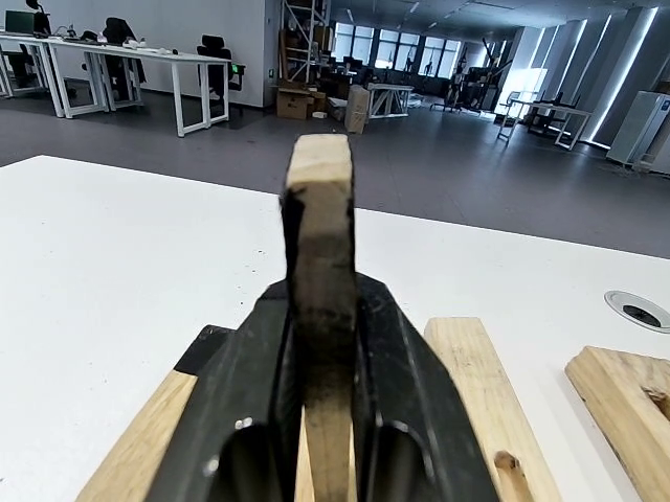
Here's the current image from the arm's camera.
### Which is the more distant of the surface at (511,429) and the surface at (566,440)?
The surface at (566,440).

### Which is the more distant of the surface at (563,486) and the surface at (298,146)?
The surface at (563,486).

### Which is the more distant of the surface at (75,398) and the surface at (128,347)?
The surface at (128,347).

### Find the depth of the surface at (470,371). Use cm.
15.2cm.

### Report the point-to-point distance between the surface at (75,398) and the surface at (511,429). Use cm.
18.6cm.

